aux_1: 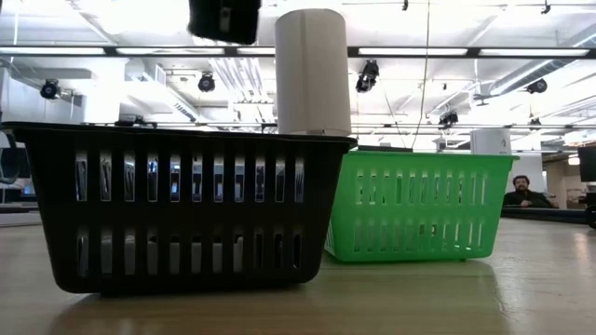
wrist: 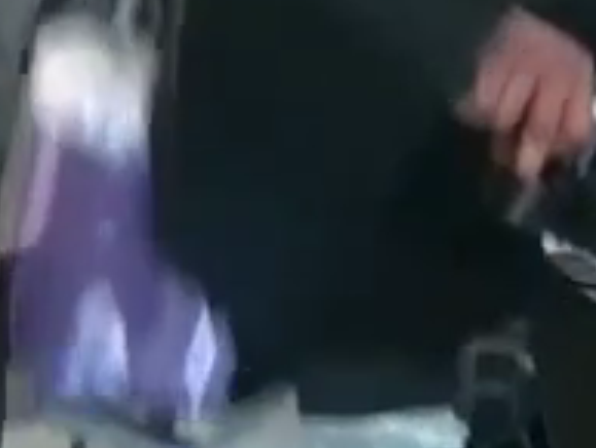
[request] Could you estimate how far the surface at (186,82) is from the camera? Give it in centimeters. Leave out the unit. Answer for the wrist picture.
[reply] 9.2
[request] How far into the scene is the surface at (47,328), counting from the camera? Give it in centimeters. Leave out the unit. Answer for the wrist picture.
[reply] 10.3
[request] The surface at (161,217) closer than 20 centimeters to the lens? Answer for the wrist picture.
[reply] yes
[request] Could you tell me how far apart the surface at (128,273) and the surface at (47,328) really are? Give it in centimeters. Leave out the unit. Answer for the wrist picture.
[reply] 1.0
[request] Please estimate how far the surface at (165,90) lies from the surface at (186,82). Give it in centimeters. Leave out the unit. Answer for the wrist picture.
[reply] 0.4
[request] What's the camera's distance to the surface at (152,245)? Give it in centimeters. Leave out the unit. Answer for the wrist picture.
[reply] 10.3
